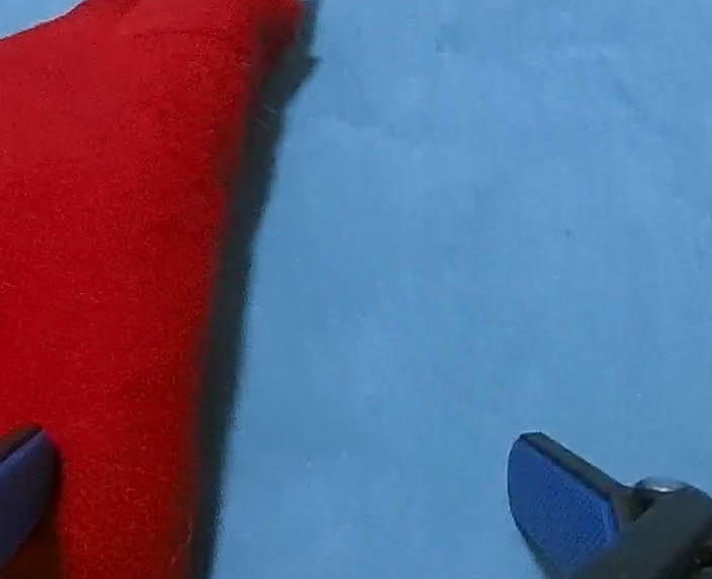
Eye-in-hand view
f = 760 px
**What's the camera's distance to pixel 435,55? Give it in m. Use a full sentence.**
The estimated depth of pixel 435,55 from the camera is 0.249 m.

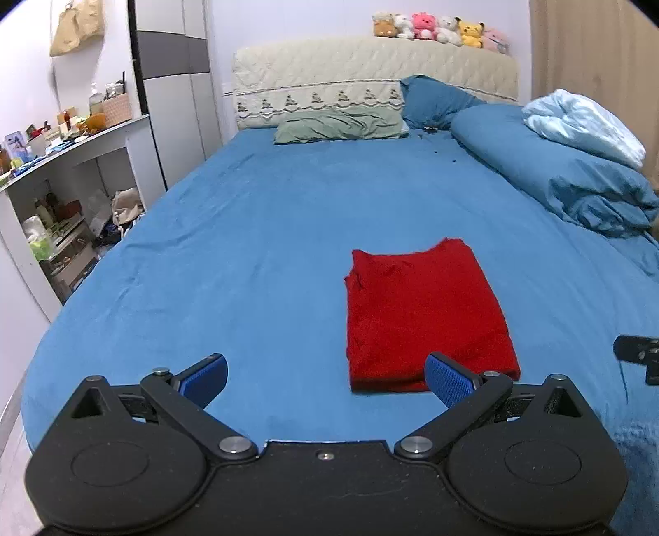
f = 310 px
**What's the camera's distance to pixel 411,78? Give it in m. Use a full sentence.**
The estimated depth of pixel 411,78 from the camera is 1.393 m.

